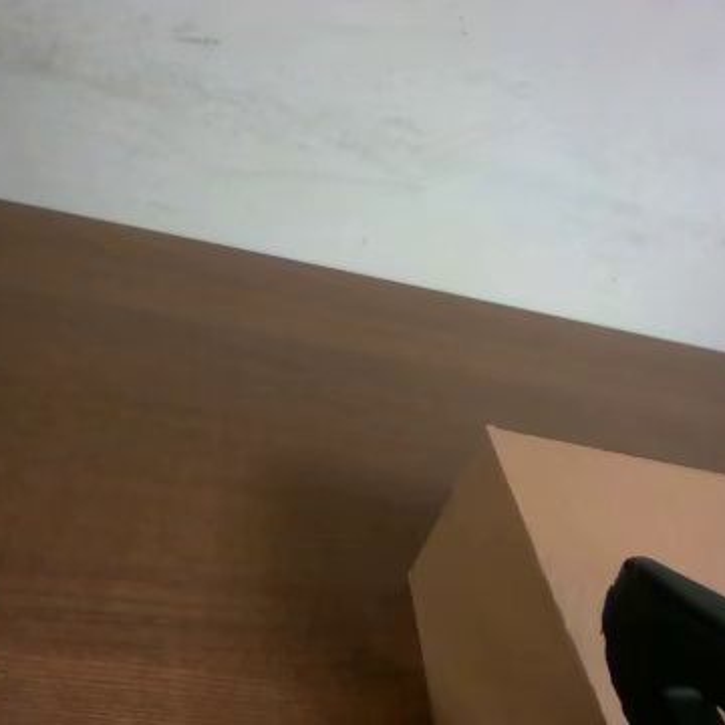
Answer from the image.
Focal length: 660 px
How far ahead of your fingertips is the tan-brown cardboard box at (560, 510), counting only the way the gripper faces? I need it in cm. about 12.4 cm
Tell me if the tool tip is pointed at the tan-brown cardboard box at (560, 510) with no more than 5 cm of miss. no
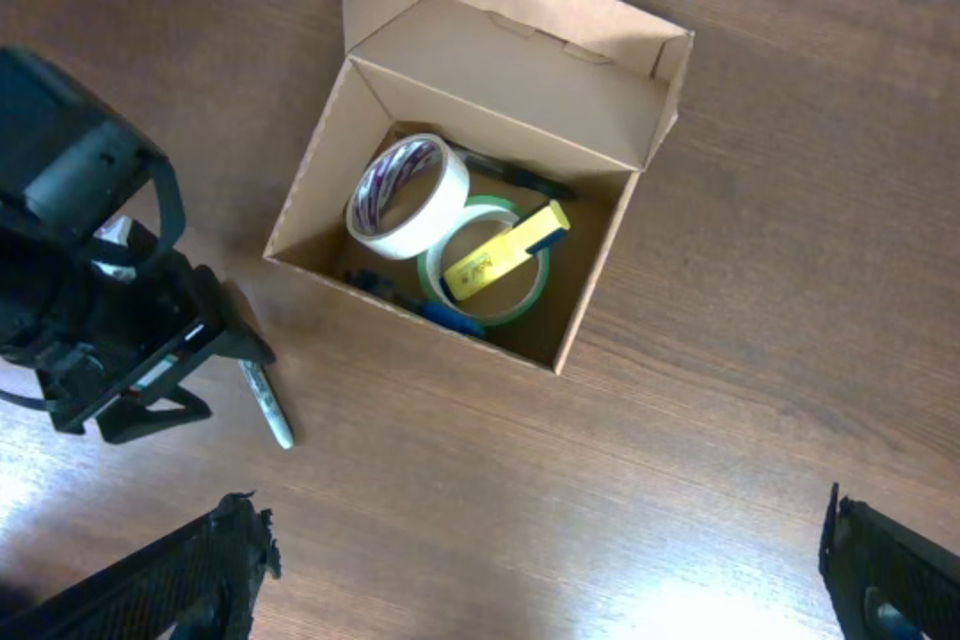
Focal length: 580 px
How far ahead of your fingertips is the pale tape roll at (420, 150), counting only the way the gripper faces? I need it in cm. about 36.0 cm
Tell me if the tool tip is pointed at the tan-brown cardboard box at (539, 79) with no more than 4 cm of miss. no
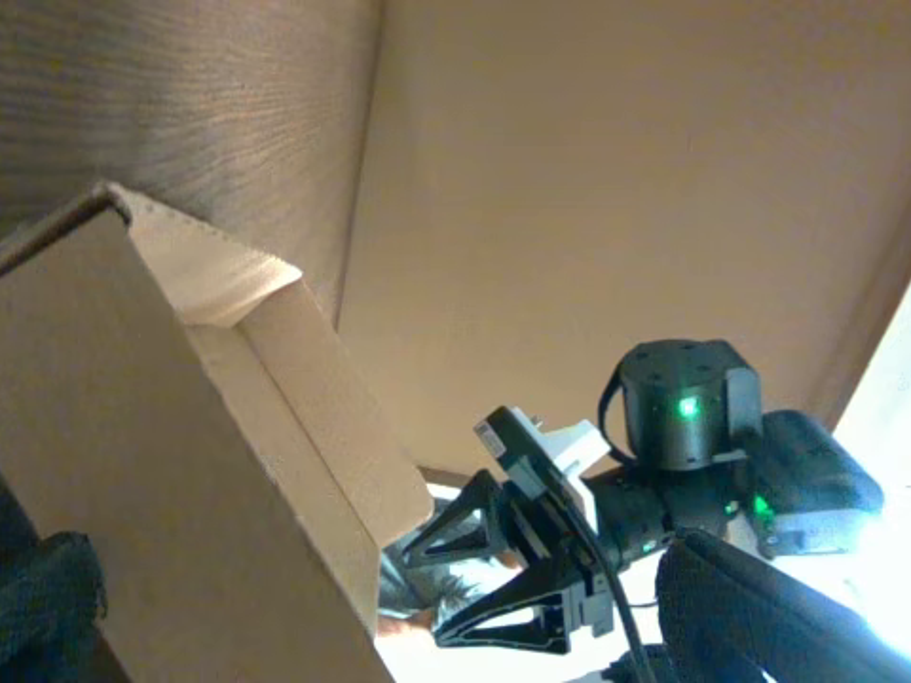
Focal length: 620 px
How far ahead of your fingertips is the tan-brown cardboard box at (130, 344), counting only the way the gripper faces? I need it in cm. about 2.2 cm
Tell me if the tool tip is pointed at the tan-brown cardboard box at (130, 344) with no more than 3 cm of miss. no
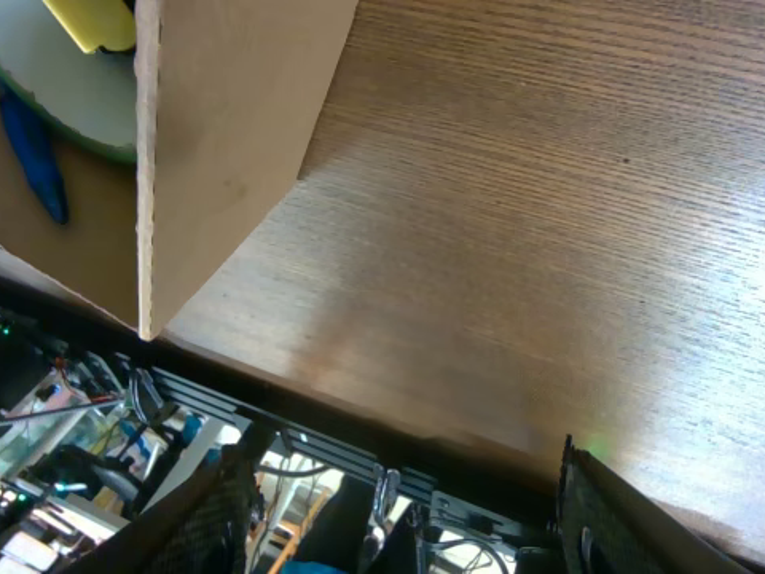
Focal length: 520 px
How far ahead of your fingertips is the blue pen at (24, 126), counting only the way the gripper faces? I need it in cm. about 12.6 cm
